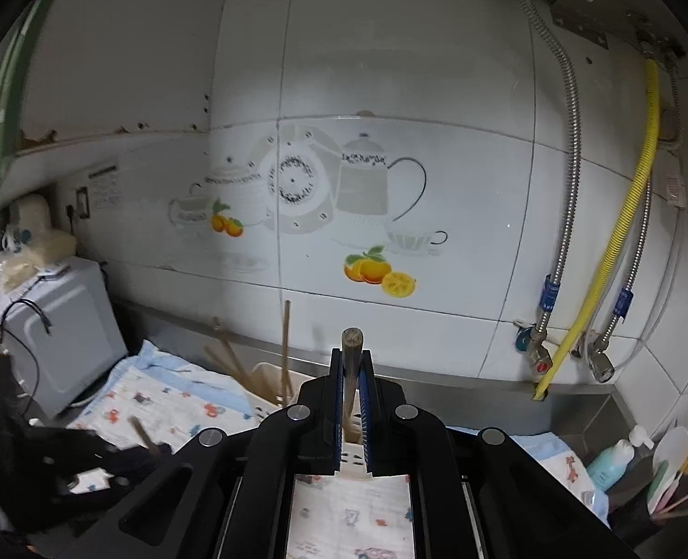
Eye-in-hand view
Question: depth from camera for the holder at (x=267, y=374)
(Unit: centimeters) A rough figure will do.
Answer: That's 39 centimeters.

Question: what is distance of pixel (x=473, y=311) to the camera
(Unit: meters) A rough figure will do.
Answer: It's 0.37 meters away.

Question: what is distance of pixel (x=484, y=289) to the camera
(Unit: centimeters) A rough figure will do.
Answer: 35 centimeters or so.

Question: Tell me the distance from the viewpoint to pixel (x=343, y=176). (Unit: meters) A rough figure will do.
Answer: I'd say 0.34 meters.

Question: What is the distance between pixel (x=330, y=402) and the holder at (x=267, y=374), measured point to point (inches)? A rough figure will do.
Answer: Around 13 inches.

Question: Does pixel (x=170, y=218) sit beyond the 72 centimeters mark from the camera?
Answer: nope

